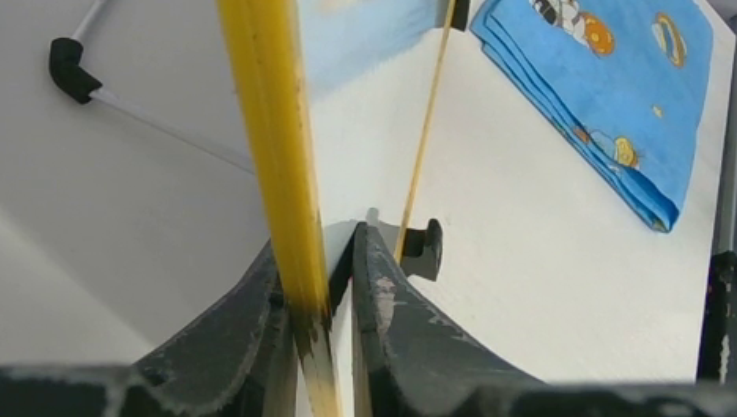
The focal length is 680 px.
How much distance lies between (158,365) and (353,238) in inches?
2.44

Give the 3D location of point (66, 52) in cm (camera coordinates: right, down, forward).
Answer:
(-11.0, -5.7, 23.9)

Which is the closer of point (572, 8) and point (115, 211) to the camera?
point (115, 211)

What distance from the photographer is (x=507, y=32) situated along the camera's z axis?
0.418m

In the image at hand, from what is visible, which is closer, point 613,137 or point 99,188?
point 99,188

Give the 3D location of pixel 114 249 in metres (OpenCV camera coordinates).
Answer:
(-0.087, 0.014, 0.229)

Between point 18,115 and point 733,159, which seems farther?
point 733,159

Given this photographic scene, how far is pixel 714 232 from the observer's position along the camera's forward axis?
19.85 inches

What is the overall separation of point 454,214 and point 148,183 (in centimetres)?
15.4

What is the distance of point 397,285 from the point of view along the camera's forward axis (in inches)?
4.33

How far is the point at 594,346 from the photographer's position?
0.365 m

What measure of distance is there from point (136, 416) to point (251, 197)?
0.769 ft

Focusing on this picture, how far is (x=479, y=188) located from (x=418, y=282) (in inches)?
2.97

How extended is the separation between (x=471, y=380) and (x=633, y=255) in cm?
37.7

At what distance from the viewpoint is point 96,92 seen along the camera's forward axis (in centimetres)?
24.4

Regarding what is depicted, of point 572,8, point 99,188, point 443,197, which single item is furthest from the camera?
point 572,8

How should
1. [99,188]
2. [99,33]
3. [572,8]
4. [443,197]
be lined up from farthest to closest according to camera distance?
[572,8] > [443,197] > [99,33] > [99,188]

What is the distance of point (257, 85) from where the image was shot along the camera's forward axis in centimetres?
6.9

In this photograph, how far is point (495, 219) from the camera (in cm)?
35.6

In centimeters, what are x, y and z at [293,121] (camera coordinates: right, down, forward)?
(-0.8, -1.0, 7.4)

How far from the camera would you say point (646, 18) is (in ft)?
1.779

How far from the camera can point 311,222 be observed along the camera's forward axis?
92 millimetres

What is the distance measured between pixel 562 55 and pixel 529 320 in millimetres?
192
